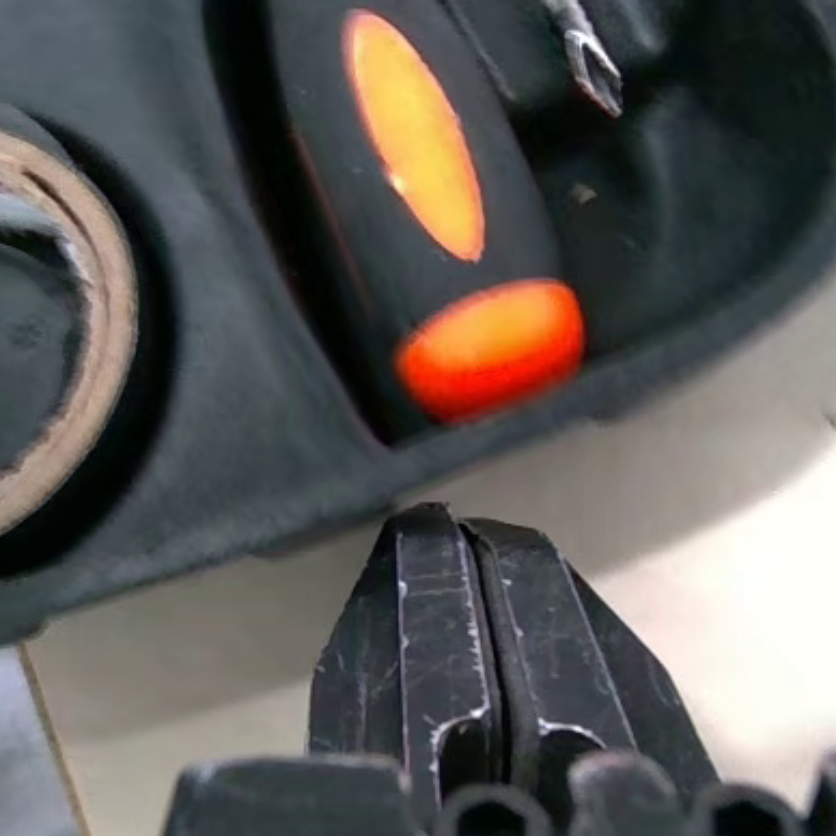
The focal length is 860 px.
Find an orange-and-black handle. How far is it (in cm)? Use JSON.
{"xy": [462, 307], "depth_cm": 9.3}
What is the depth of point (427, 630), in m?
0.07
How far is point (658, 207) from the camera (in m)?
0.12
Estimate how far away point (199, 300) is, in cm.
9.9
